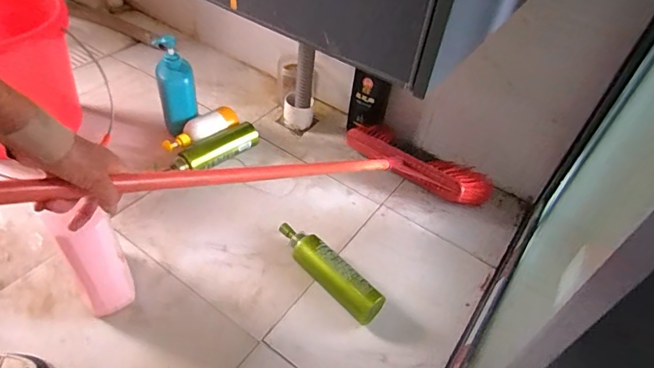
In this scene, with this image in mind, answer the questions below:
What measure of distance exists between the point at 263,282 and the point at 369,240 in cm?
23.6

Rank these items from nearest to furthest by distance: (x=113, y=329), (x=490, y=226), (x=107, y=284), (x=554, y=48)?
(x=107, y=284)
(x=113, y=329)
(x=554, y=48)
(x=490, y=226)

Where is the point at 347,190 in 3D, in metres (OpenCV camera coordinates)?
(0.047, 0.016, 1.009)

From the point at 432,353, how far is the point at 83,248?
562 millimetres

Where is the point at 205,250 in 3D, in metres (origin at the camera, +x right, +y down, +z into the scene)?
(-0.233, 0.129, 0.849)

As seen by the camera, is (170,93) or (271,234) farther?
(170,93)

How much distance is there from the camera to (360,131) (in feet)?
3.54

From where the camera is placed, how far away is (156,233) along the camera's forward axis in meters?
0.87

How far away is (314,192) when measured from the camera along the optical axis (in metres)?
1.00

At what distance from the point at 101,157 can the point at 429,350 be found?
1.935 ft

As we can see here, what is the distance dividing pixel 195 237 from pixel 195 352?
0.23 m

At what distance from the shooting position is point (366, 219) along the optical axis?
37.54 inches

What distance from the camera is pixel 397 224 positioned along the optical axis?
94.8 cm

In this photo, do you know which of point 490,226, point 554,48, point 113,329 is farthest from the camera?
point 490,226

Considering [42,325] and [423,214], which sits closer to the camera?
[42,325]

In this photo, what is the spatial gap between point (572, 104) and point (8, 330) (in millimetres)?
1048

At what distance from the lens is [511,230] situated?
3.160 ft

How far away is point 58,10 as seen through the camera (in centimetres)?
90.0

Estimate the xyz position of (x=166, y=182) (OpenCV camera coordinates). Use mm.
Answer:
(-187, -2, 513)

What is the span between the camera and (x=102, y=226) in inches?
24.49

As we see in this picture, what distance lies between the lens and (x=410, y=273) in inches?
33.87

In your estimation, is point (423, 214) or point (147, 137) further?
point (147, 137)

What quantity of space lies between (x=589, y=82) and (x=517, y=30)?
16.0 cm
